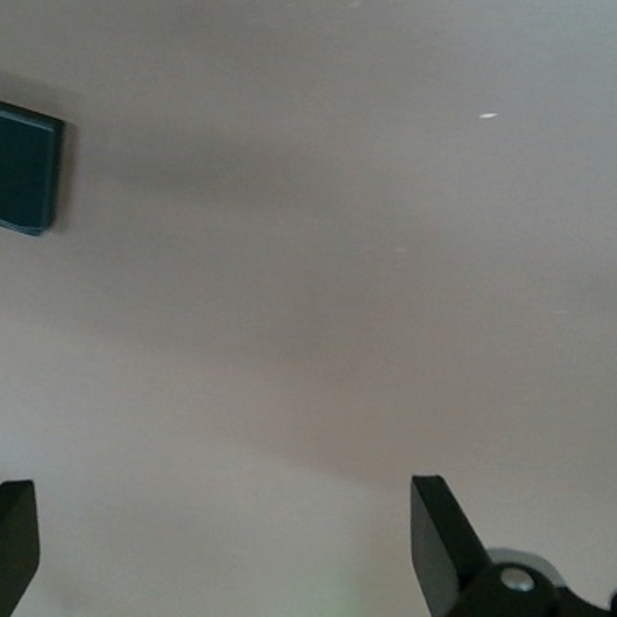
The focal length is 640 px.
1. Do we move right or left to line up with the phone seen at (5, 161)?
left
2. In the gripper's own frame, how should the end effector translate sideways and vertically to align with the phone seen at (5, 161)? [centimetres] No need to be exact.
left: 16 centimetres, up: 9 centimetres
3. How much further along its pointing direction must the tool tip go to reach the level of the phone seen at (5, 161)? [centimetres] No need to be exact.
27 centimetres
